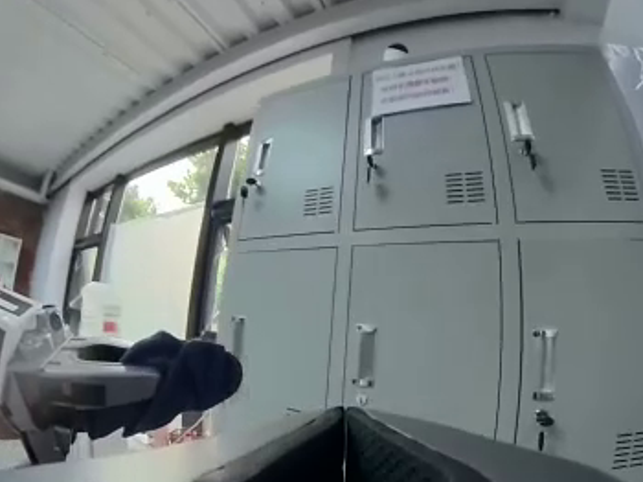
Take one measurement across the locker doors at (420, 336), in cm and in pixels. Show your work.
Physical size ≈ 20.7 cm
Edge pixels: (375, 336), (498, 336)
Apparent size = 498 - 375 = 123 px
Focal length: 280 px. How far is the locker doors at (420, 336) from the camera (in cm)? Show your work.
Depth = focal length * physical size / apparent size = 280 * 20.7 / 123 = 47.1 cm
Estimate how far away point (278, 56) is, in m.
1.401
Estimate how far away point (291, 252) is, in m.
0.581
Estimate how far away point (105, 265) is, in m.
2.444
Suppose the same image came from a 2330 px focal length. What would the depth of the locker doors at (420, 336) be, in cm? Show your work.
Depth = focal length * physical size / apparent size = 2330 * 20.7 / 123 = 392.1 cm
